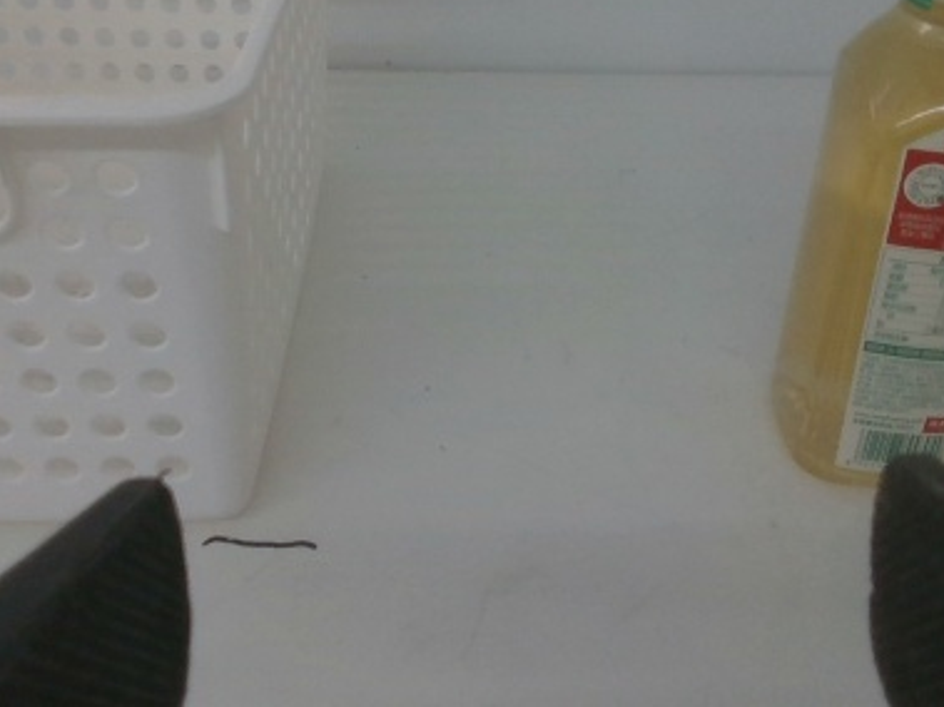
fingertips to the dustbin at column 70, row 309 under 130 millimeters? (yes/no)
no

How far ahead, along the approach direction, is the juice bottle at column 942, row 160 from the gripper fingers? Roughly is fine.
~161 millimeters

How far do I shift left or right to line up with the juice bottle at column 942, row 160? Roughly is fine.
right 104 millimeters

